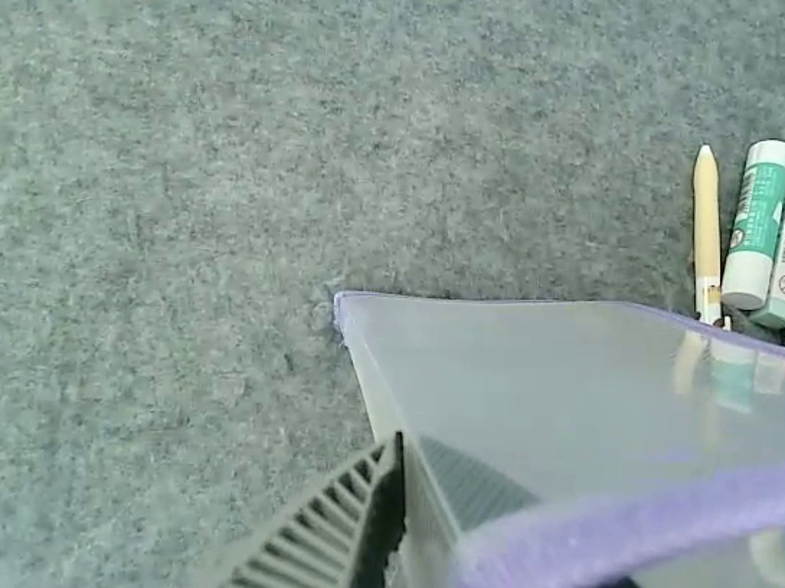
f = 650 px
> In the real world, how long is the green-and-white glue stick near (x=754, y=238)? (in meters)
Roughly 0.083 m.
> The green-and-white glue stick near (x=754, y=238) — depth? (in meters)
Around 0.299 m.
